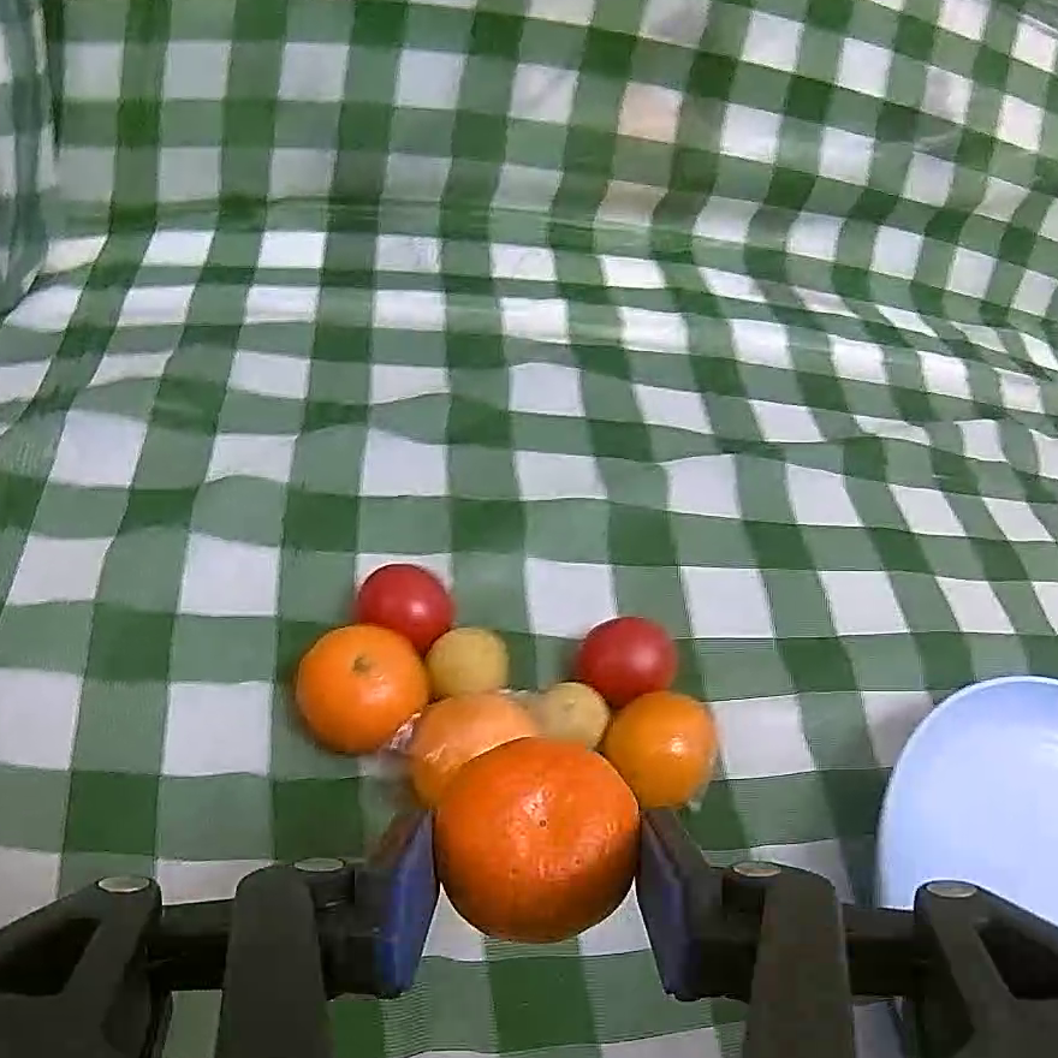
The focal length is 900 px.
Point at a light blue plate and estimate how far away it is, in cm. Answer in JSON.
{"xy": [1030, 788], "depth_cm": 30.2}
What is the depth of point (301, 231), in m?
0.44
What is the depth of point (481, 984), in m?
0.23
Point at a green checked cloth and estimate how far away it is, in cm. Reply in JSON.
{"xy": [903, 261], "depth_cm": 52.4}
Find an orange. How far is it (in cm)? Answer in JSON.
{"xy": [536, 831], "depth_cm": 13.1}
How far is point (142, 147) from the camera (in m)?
0.39
